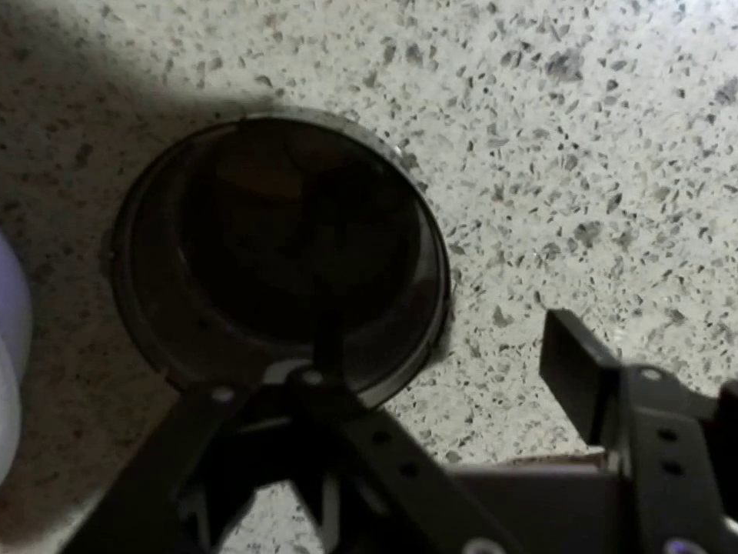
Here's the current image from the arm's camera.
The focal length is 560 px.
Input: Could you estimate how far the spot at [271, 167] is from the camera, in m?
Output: 0.198
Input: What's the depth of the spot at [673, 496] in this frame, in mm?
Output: 81
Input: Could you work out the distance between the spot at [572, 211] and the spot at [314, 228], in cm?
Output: 9.2
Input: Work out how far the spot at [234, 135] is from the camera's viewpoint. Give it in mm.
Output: 193
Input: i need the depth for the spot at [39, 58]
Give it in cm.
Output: 18.4
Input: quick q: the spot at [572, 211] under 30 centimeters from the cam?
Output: Yes
